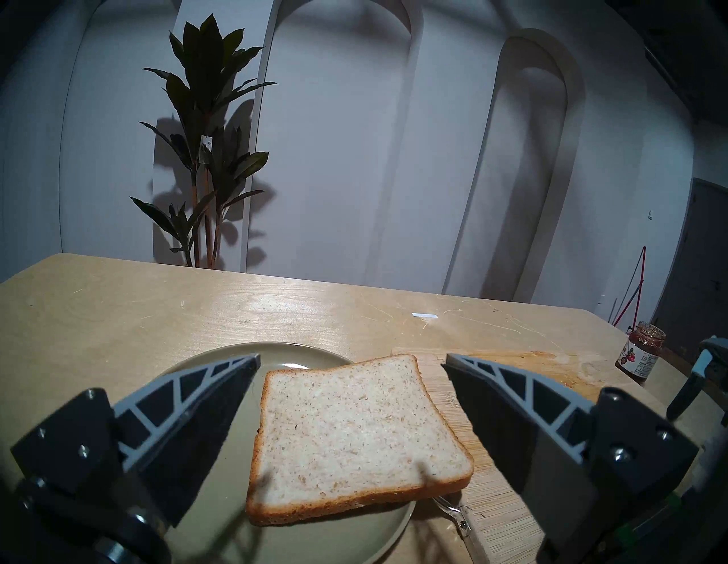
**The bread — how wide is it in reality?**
0.124 m

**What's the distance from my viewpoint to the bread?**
0.171 m

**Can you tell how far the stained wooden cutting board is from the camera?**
0.129 m

